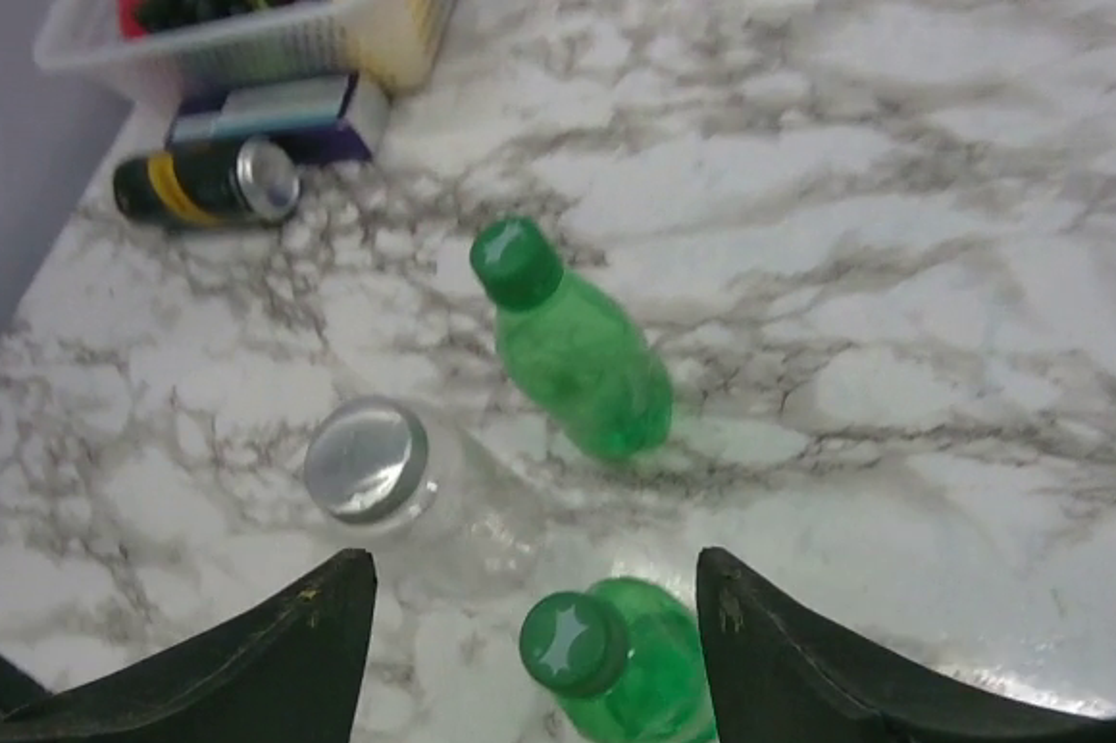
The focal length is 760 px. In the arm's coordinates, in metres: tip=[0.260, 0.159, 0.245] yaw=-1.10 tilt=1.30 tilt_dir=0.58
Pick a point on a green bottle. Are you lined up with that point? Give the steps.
Green bottle: at (572, 351)
Spot straight below the gripper: (665, 652)
Offset right in the image ≈ -0.031 m
Offset up in the image ≈ 0.121 m
Image right, in the arm's axes = (cos(yaw), sin(yaw)) = (cos(-1.10), sin(-1.10)) = (0.454, -0.891)
Image up, in the arm's axes = (-sin(yaw), cos(yaw)) = (0.891, 0.454)
Move = offset right * image right + offset up * image up = -0.031 * (0.454, -0.891) + 0.121 * (0.891, 0.454) = (0.094, 0.083) m
Target = tip + move = (0.260, 0.159) + (0.094, 0.083) = (0.354, 0.242) m
Length of the move = sqrt(0.094^2 + 0.083^2) = 0.125 m
Lined up (within 0.02 m)? 0.125 >= 0.02, so no
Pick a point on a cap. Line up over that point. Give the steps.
Cap: at (512, 258)
Spot straight below the gripper: (665, 652)
Offset right in the image ≈ -0.036 m
Offset up in the image ≈ 0.134 m
Image right, in the arm's axes = (cos(yaw), sin(yaw)) = (cos(-1.10), sin(-1.10)) = (0.454, -0.891)
Image up, in the arm's axes = (-sin(yaw), cos(yaw)) = (0.891, 0.454)
Move = offset right * image right + offset up * image up = -0.036 * (0.454, -0.891) + 0.134 * (0.891, 0.454) = (0.103, 0.093) m
Target = tip + move = (0.260, 0.159) + (0.103, 0.093) = (0.363, 0.252) m
Length of the move = sqrt(0.103^2 + 0.093^2) = 0.139 m
Lined up before moving (within 0.02 m)? 0.139 >= 0.02, so no
